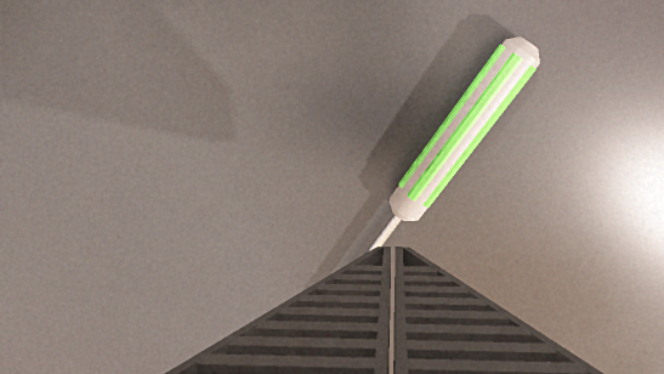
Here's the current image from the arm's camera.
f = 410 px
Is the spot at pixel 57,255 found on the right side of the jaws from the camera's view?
no
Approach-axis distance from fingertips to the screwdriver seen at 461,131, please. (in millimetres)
approximately 34 mm
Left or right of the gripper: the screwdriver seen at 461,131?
right
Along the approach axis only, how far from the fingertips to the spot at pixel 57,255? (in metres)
approximately 0.043 m
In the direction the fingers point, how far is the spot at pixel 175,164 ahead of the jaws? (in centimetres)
approximately 4.4 cm
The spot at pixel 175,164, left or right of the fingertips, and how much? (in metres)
left: 0.078 m
